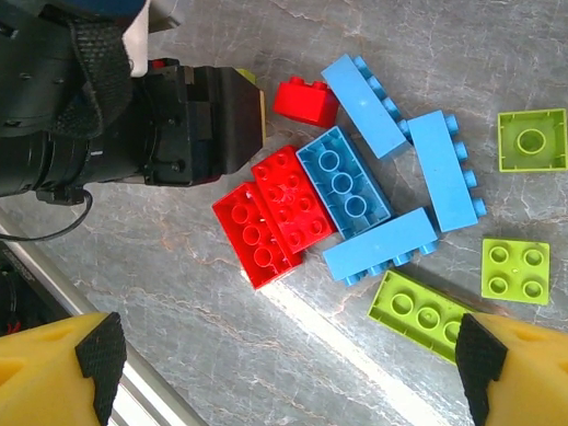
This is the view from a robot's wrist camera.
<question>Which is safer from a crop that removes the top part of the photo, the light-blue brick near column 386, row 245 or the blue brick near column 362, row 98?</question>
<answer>the light-blue brick</answer>
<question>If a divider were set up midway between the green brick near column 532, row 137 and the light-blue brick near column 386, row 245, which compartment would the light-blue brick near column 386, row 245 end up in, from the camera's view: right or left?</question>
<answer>left</answer>
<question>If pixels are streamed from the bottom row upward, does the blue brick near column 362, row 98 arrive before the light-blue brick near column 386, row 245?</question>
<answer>no</answer>
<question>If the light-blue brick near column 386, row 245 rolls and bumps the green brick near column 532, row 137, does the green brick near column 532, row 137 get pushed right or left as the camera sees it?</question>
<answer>right</answer>
